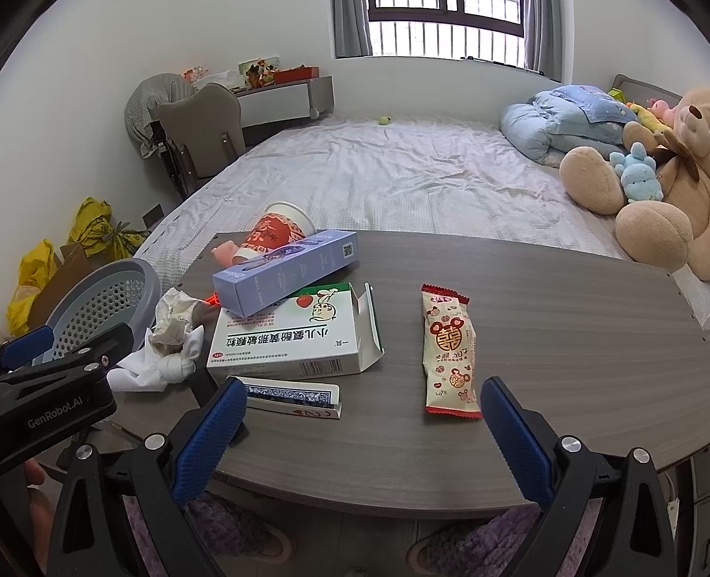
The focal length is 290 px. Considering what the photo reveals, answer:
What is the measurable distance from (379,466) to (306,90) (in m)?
1.474

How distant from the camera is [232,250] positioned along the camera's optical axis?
1.030 feet

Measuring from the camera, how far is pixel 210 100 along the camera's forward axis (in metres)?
0.938

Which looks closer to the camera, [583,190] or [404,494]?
[404,494]

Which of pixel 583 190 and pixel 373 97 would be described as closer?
pixel 583 190

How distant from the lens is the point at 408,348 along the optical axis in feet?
0.801

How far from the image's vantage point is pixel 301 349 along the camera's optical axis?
0.215 metres

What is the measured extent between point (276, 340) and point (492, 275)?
0.785 feet

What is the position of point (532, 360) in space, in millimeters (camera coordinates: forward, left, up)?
(219, -159, -63)

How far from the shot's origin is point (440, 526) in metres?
0.535

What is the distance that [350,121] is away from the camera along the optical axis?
53.84 inches

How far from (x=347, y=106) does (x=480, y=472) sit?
185.8cm

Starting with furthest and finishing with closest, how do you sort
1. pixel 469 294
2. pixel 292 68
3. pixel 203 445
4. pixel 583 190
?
pixel 292 68, pixel 583 190, pixel 469 294, pixel 203 445

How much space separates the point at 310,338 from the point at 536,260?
0.960 feet

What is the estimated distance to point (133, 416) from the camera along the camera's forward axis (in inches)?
7.93

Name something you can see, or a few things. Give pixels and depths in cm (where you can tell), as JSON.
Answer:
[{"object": "card pack", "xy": [291, 395], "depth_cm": 20.4}, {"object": "large teddy bear", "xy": [669, 173]}, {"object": "bed", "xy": [409, 188], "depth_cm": 69.1}, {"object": "snack wrapper", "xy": [450, 351], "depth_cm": 22.2}, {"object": "grey wood table", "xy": [575, 339], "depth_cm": 22.8}]

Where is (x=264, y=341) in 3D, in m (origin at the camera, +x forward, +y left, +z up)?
(0.223, 0.073, -0.042)

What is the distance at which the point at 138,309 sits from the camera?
271 mm
